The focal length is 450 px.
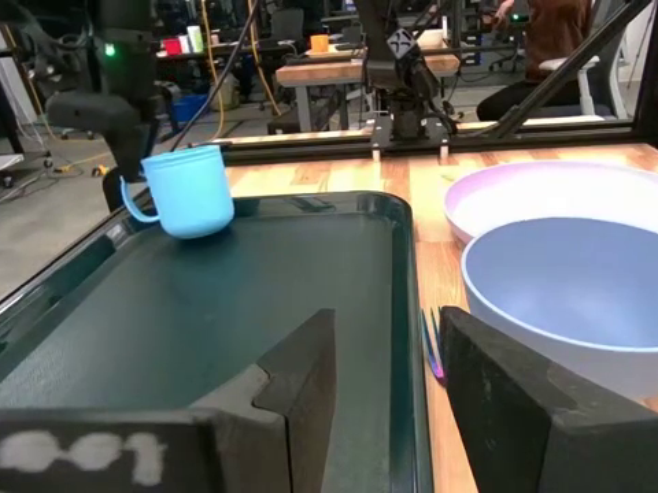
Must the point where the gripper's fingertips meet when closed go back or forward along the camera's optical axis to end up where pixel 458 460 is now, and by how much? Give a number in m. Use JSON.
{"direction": "forward", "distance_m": 0.126}

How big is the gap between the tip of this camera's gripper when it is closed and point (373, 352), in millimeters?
223

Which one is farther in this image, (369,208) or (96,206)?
(96,206)

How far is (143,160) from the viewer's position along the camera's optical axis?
1.584ft

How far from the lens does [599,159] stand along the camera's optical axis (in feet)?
2.057

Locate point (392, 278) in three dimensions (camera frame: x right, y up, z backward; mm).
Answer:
(60, -30, -409)

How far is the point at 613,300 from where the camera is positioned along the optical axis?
30.0cm

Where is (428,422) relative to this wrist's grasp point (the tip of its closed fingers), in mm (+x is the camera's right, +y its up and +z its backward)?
(42, -83, -147)

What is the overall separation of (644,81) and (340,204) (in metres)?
0.491

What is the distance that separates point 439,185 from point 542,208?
143mm

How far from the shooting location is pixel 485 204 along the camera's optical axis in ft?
1.685

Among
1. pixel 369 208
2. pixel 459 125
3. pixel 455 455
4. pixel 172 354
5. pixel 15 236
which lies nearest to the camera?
pixel 455 455

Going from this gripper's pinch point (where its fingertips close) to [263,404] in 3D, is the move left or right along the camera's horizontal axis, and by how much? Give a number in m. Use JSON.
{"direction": "left", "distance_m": 0.025}

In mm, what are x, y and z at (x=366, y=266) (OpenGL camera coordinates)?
(37, -19, -431)

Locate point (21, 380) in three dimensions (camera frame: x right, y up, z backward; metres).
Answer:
(-0.231, -0.101, -0.342)

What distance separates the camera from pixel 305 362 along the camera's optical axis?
75 millimetres

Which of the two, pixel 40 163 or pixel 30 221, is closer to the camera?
pixel 30 221

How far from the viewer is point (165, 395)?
31.0 cm

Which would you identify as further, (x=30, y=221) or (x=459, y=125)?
(x=30, y=221)

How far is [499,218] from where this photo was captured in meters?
0.493

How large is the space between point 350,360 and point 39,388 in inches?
8.99

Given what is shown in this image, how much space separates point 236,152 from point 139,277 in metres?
0.398

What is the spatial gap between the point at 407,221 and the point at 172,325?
25.2 cm

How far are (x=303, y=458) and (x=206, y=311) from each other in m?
0.349

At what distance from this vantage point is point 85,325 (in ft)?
1.304

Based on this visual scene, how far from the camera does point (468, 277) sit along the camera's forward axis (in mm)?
257

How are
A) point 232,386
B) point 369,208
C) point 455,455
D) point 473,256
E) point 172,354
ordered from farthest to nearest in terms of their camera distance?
point 369,208 → point 172,354 → point 473,256 → point 455,455 → point 232,386
